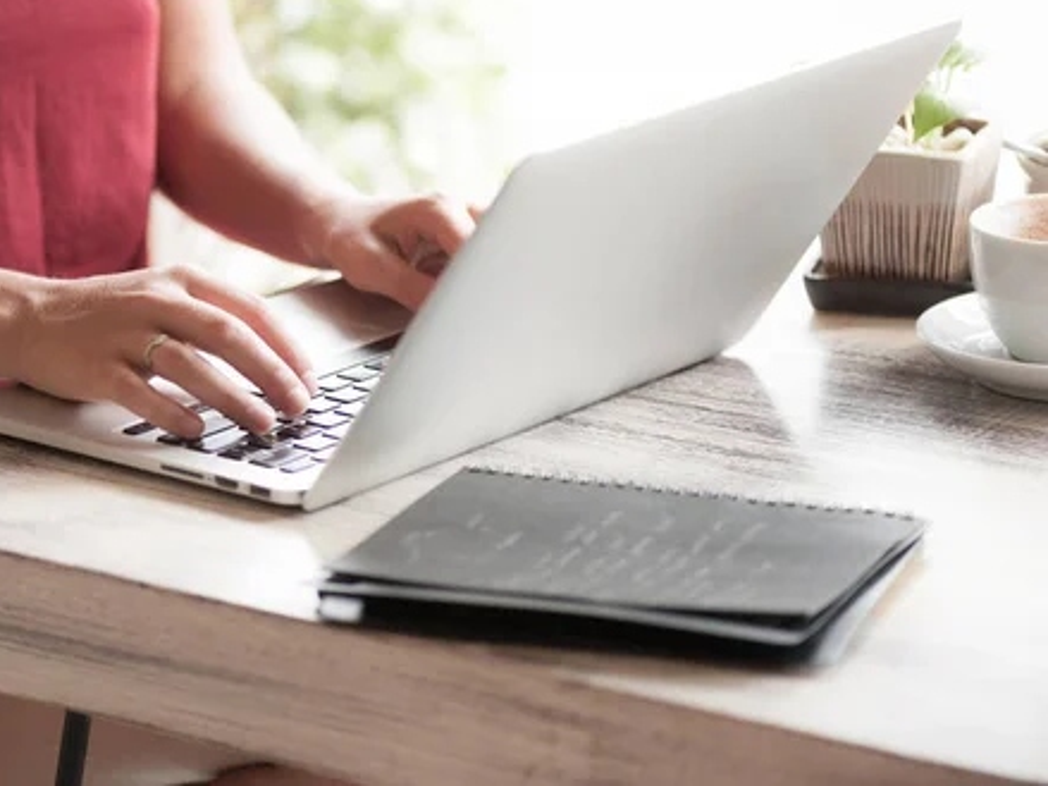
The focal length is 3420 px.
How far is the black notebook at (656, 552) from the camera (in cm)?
170.3
